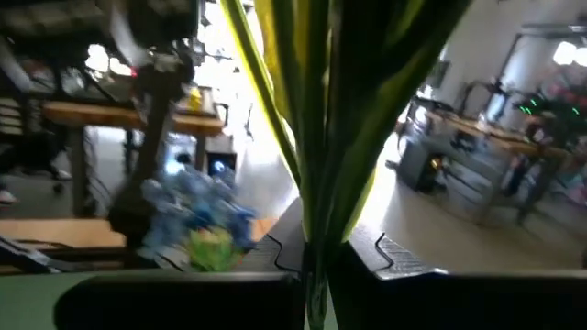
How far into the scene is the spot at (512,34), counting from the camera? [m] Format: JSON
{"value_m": 3.46}
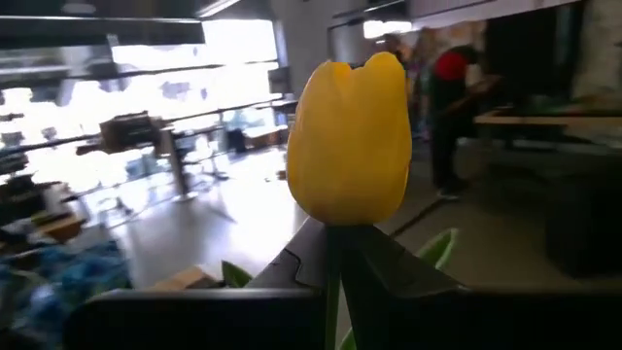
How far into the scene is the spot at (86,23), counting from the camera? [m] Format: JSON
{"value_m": 3.91}
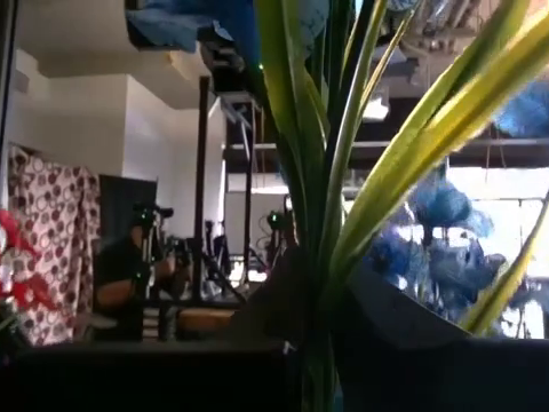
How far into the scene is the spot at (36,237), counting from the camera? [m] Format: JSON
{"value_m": 3.00}
